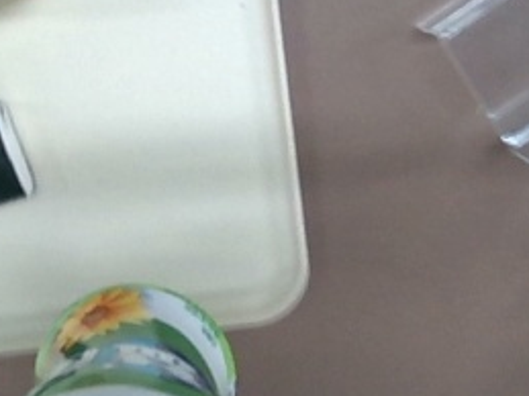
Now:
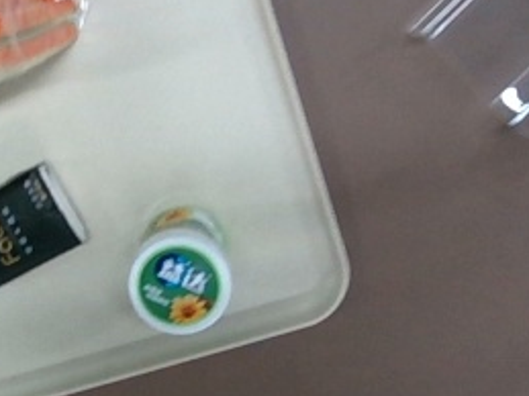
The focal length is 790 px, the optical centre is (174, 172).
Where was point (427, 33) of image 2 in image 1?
[438, 31]
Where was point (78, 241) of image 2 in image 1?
[23, 194]
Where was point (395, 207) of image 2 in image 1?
[368, 212]
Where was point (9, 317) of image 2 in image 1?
out of view
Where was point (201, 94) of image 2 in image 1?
[182, 56]
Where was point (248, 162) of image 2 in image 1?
[220, 138]
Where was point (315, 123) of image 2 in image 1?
[300, 108]
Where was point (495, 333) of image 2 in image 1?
[448, 361]
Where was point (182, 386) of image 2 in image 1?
hidden
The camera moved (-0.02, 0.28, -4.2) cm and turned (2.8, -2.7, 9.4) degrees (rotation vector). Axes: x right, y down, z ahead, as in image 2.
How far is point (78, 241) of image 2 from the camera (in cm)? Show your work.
Same point in image 1: (23, 194)
Lens distortion: small
Corrected for the turn = (23, 194) rotated by (-2.8, 2.7, -9.4) degrees = (69, 253)
Disparity in y = 253 - 241 = 12 px
Pixels from centre = 253 - 172 = 81 px
Depth = (focal length · move down - pixels from centre · move ahead) / disparity = (790 · 0.28 - 81 · (-4.2)) / 12 = (221.2 - (-340.2)) / 12 = 561.4 / 12 = 46.8 cm
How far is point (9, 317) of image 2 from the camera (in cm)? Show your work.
Same point in image 1: out of view, so can't triangulate
Depth by eye ≈ 51.1 cm
